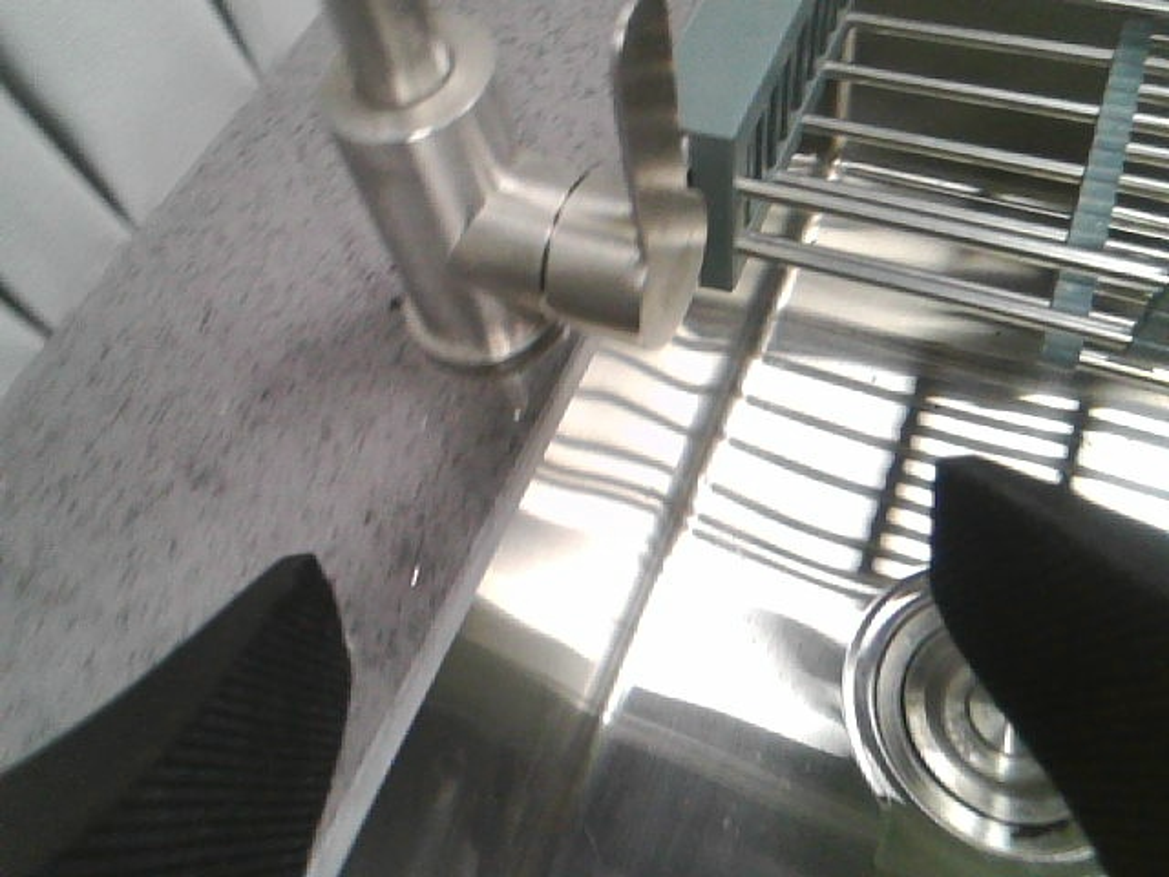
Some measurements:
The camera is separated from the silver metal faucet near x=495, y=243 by 0.223 m.
